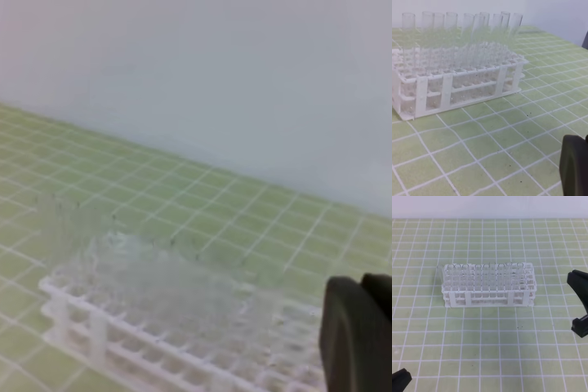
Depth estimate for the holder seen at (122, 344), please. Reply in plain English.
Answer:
Maybe 40.6 centimetres.
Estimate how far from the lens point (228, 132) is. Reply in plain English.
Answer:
Depth: 77.5 centimetres.
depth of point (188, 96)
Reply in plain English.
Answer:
About 78.3 centimetres from the camera.
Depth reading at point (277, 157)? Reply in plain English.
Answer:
About 75.1 centimetres from the camera.
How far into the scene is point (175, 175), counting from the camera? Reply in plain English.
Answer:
Maybe 76.9 centimetres.
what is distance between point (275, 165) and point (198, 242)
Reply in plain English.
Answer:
That's roughly 21.1 centimetres.
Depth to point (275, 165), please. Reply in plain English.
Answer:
75.9 centimetres, roughly.
